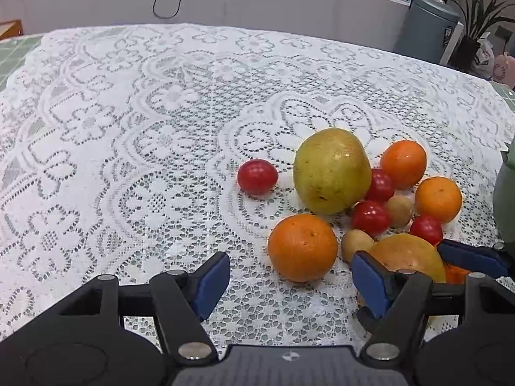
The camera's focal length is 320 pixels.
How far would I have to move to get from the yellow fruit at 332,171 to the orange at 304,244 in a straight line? 58 mm
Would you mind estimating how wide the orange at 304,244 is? 46 mm
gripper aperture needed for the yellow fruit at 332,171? 58 mm
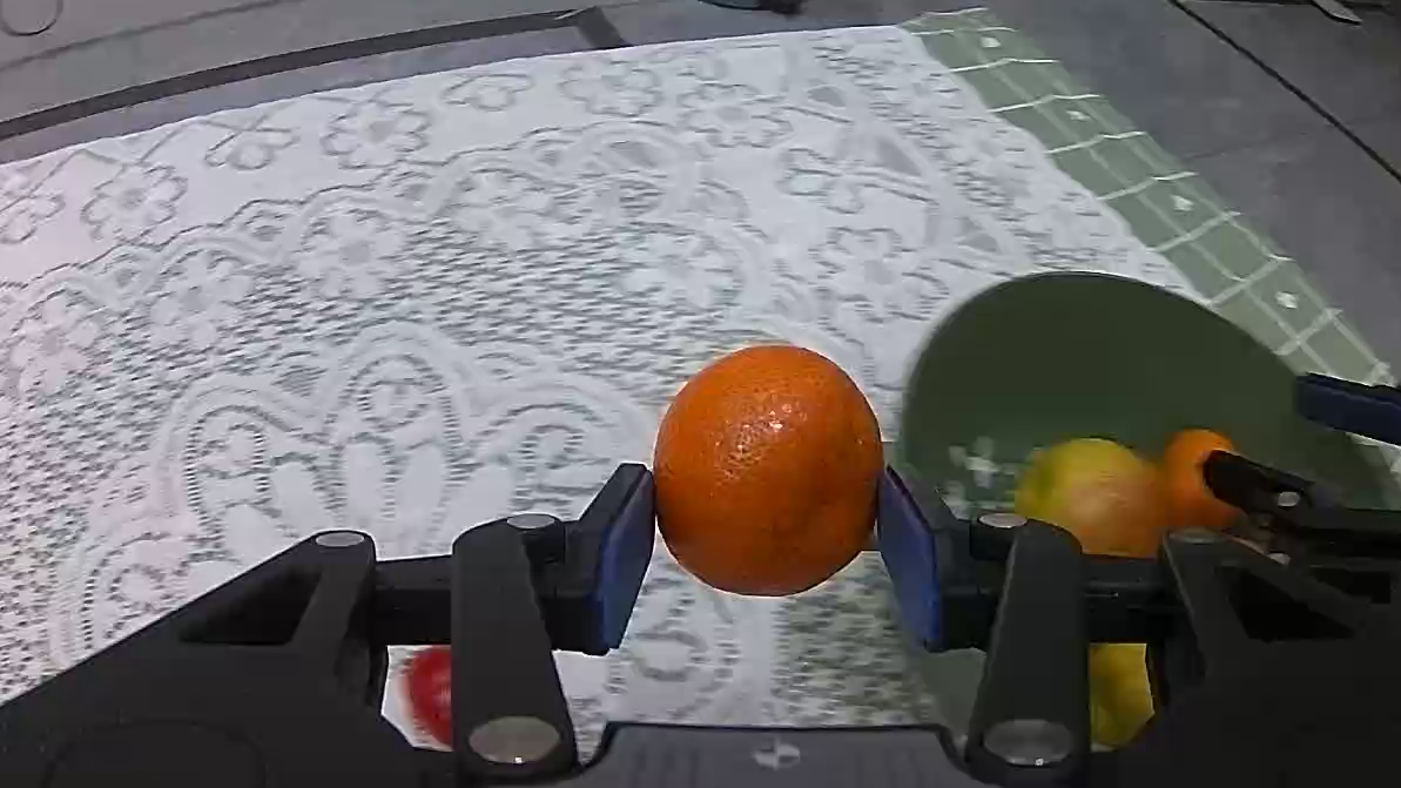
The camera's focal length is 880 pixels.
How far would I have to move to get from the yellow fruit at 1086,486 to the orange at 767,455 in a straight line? 176 mm
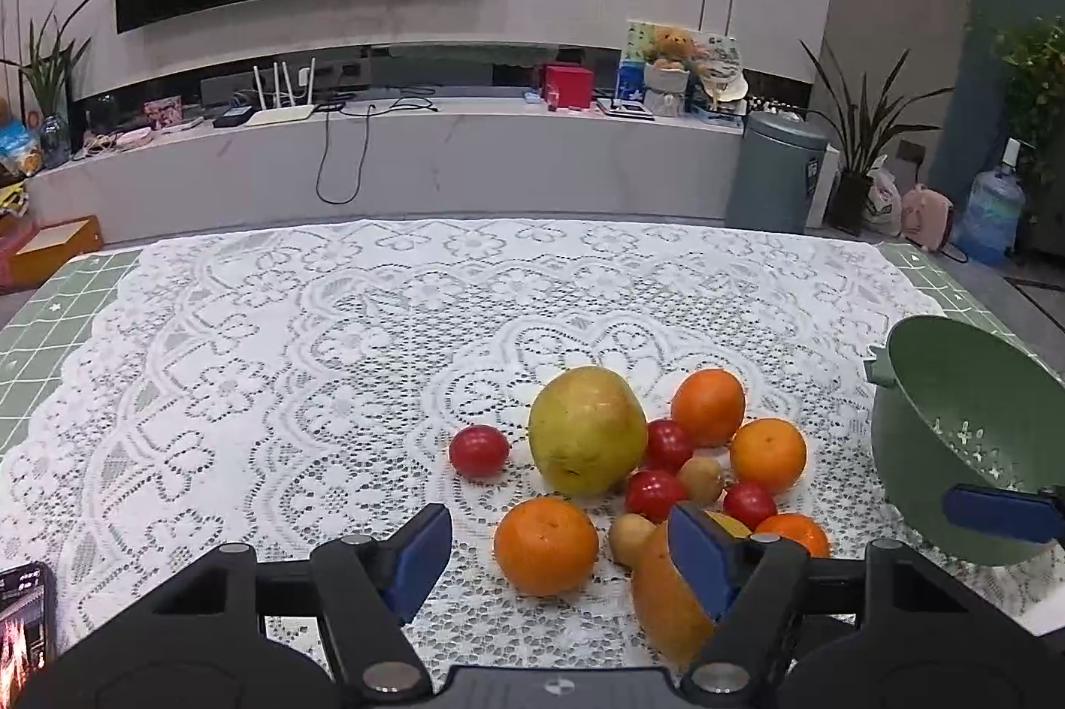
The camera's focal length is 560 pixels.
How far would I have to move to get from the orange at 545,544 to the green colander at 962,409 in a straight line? 353 mm
